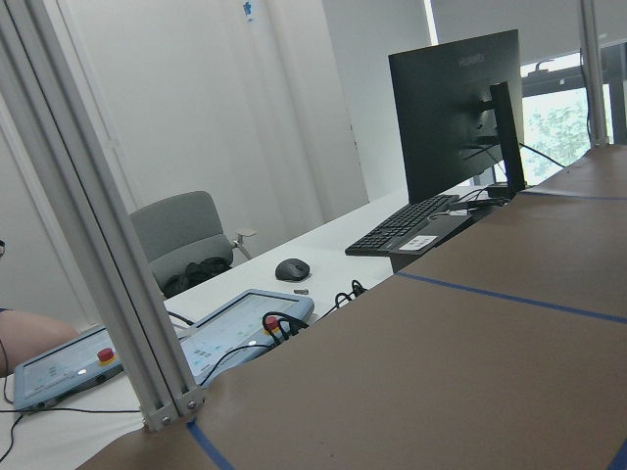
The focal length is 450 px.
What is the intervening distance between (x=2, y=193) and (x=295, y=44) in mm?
1542

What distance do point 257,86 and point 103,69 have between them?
80.1 cm

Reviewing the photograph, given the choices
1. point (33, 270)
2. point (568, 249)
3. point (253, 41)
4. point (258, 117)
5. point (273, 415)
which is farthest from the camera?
point (258, 117)

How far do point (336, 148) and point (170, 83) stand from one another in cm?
94.1

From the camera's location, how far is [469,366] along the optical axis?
48.1 cm

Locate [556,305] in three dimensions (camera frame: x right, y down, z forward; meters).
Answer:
(0.292, 0.083, 0.546)

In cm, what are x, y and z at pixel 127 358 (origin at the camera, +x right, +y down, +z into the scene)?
(-19.9, 13.1, 48.7)

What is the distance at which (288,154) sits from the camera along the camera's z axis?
2637 millimetres

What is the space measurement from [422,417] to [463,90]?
2.698 feet

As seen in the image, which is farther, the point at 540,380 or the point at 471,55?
the point at 471,55

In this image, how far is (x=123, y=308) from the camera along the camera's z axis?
1.579ft

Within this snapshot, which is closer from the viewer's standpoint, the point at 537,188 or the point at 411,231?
the point at 537,188

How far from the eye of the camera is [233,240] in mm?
2351

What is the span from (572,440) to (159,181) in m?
2.339

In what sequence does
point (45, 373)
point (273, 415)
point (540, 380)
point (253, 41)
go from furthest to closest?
point (253, 41), point (45, 373), point (273, 415), point (540, 380)

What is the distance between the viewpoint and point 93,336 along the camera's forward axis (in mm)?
1028

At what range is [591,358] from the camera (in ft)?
1.460

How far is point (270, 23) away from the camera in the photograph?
2376mm

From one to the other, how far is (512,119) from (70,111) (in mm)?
916

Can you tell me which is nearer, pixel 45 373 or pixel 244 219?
pixel 45 373

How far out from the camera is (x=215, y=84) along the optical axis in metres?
2.547

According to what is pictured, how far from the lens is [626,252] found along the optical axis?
62.5 centimetres

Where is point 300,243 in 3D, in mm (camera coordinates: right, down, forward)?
(-41, 20, 1384)
